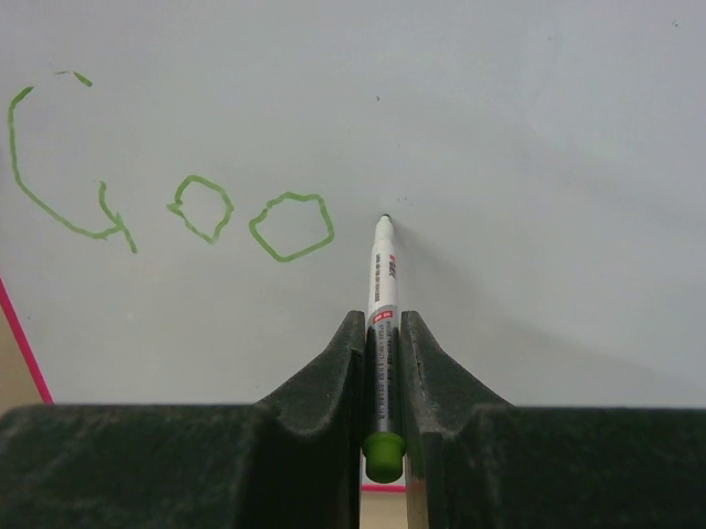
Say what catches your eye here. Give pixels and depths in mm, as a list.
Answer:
- marker (384, 276): 173 mm

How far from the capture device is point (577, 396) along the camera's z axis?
0.254m

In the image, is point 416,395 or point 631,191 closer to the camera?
point 416,395

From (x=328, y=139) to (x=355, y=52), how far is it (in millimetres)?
37

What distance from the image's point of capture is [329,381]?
0.090 m

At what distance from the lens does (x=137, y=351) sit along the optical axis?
10.76 inches

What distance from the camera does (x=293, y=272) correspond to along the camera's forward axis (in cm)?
24.1

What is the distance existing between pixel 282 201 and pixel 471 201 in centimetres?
8.7

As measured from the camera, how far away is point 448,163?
208 mm

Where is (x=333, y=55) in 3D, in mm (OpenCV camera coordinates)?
(-7, -84, 195)

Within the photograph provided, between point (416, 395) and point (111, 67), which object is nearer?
point (416, 395)

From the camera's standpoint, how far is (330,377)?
92 mm

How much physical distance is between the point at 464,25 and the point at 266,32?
79 mm

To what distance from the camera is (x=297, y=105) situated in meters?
0.206

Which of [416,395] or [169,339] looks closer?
[416,395]

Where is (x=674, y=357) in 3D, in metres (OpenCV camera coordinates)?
(0.168, 0.049, 0.235)

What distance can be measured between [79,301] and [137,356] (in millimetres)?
42

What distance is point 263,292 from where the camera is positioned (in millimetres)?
248
